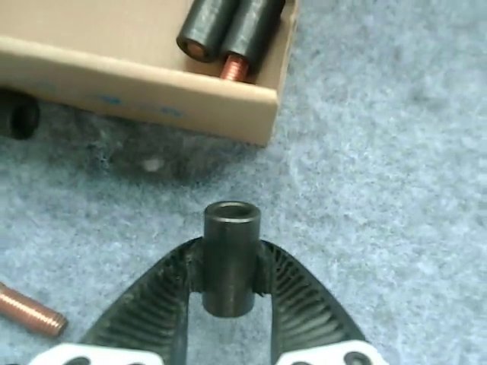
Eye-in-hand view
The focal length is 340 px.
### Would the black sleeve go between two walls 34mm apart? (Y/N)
Y

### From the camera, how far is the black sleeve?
107mm

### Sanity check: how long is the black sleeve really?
38mm

